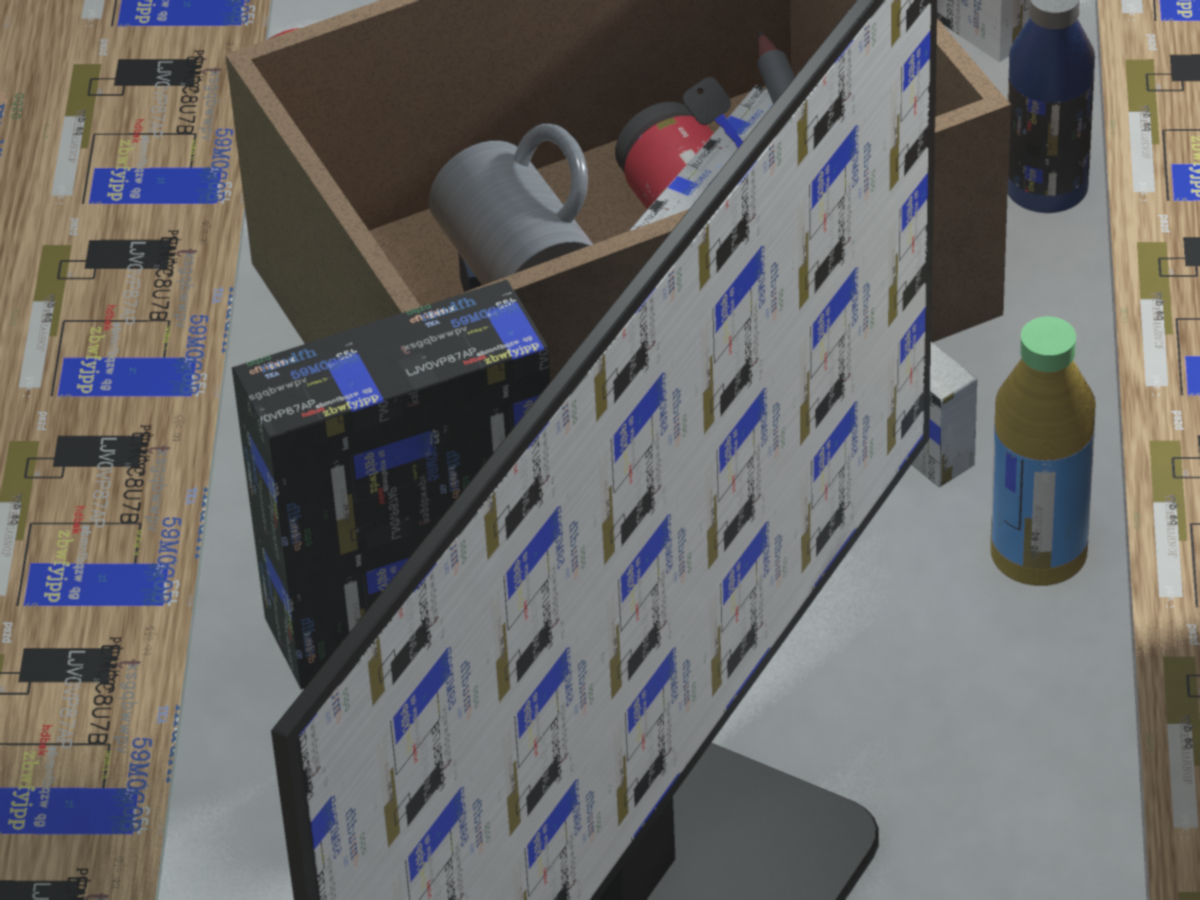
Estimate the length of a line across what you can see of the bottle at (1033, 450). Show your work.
Actual size ~ 5.5 cm
Edge pixels: (993, 449), (1092, 453)
Size in pixels = sqrt((1092 - 993)**2 + (453 - 449)**2) = 99 px
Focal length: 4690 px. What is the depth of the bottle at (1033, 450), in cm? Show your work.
Depth = focal length * actual size / size in pixels = 4690 * 5.5 / 99 = 260.6 cm
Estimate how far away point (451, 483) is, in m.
2.568
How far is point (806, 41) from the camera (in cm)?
292.6
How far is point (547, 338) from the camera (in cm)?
264.6
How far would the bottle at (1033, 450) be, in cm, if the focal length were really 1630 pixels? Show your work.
Depth = focal length * actual size / size in pixels = 1630 * 5.5 / 99 = 90.6 cm
